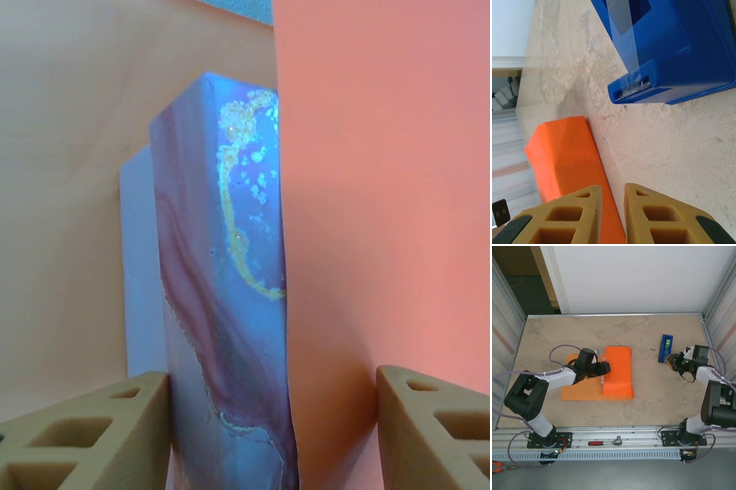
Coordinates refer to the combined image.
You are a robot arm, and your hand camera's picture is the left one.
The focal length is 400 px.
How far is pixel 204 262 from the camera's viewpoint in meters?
0.076

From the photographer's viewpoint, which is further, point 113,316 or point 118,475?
point 113,316

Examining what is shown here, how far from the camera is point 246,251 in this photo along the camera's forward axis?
0.245 feet

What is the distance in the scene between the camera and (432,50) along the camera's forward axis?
0.361 feet

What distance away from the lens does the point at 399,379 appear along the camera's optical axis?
81 millimetres

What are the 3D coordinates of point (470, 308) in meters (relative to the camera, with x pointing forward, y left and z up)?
(0.117, -0.069, -0.019)

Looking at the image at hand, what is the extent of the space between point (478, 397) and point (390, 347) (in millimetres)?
27

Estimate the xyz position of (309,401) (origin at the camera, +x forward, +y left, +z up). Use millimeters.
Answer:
(80, -13, -32)

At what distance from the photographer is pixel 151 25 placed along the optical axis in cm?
14.2

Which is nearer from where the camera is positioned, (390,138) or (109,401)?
(109,401)

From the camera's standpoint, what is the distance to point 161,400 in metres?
0.085

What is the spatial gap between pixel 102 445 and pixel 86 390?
6.8cm

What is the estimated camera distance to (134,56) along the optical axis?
0.138 meters

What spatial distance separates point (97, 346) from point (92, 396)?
1.92 inches

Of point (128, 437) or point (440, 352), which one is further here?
point (440, 352)

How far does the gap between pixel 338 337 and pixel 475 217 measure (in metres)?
0.068

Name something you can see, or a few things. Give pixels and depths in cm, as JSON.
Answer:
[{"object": "gift box", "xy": [225, 276], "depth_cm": 7.3}, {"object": "paper", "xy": [414, 204], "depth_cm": 10.4}]

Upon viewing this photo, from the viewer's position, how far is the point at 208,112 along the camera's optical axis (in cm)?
7.6
